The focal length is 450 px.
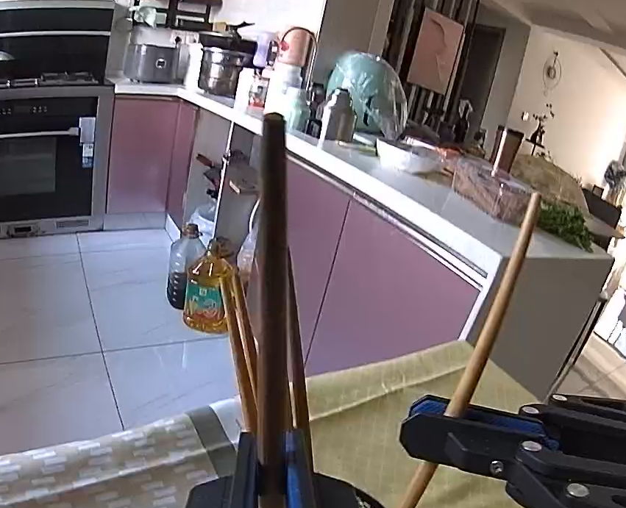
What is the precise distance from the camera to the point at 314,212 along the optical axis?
45.87 inches

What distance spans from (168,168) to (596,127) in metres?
5.41

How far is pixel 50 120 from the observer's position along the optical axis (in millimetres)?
1803

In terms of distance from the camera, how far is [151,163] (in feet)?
7.22

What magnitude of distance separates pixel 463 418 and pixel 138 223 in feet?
7.78

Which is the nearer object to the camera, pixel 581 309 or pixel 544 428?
pixel 544 428

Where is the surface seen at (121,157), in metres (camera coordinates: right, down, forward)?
(-0.935, -0.510, 2.095)

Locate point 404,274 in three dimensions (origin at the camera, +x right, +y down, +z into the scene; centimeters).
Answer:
(18.4, 3.8, 89.4)

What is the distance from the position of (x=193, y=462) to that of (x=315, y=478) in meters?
0.24

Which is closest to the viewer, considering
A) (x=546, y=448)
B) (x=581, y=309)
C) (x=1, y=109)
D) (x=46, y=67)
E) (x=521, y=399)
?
(x=546, y=448)

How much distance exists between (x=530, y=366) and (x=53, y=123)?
2.11 m

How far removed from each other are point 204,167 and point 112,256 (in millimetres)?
613

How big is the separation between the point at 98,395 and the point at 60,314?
1.560ft

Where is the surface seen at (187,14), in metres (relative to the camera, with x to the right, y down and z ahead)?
(-0.695, -1.461, 2.362)

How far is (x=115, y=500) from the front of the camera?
9.80 inches

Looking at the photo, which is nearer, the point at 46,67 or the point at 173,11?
the point at 46,67

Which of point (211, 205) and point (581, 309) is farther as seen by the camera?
point (211, 205)

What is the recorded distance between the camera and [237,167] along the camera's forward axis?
66.00 inches

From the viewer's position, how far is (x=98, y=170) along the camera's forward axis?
2.06 meters

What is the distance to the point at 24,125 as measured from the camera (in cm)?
174.4

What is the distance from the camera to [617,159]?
223.52 inches

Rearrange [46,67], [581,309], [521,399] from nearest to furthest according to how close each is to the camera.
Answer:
[521,399] → [581,309] → [46,67]

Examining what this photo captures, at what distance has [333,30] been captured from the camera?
1.65 meters
